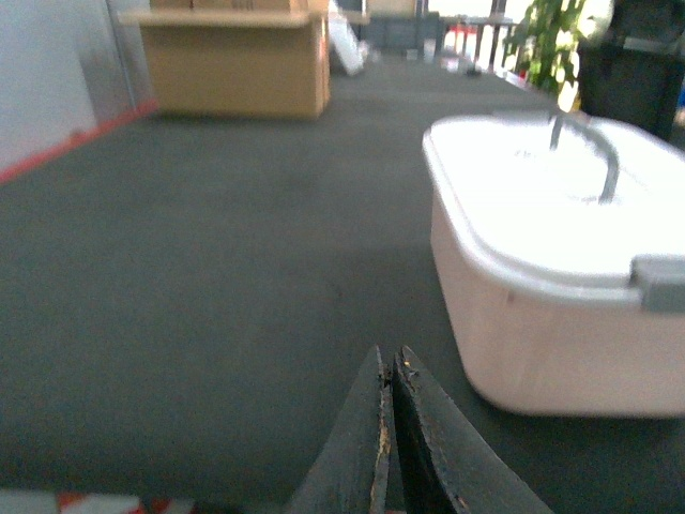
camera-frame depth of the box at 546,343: 280 mm
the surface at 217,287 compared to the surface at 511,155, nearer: the surface at 511,155
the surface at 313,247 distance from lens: 574 mm
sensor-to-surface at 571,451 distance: 326 mm
